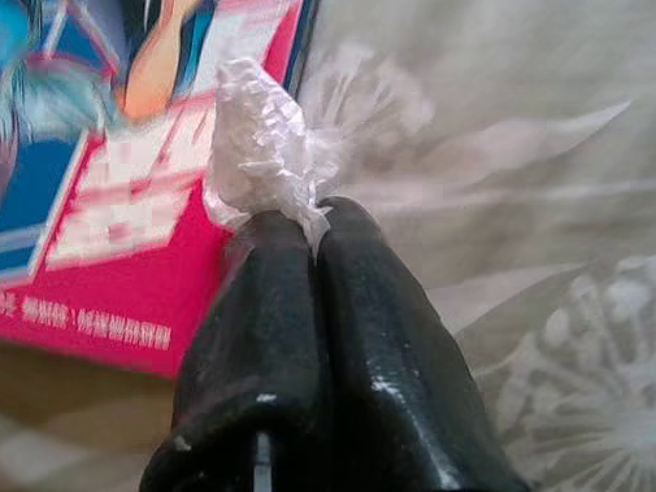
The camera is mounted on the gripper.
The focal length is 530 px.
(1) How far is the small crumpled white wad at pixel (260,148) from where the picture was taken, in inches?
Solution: It's about 4.0 inches away.
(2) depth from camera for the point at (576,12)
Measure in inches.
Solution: It's 5.4 inches away.
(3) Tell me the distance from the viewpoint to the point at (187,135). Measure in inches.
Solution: Somewhere near 4.8 inches.
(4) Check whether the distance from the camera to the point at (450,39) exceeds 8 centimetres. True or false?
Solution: true
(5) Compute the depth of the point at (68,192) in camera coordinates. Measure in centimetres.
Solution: 12.0 centimetres, roughly.
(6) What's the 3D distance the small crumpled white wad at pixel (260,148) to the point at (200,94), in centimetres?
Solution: It's about 3.4 centimetres.
